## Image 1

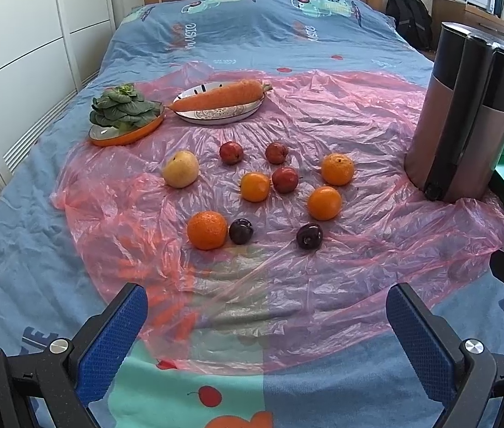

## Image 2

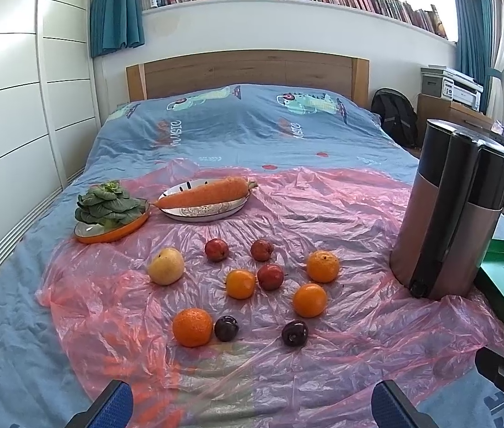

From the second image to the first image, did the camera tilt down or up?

down

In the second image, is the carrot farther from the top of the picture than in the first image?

yes

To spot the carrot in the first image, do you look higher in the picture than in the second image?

yes

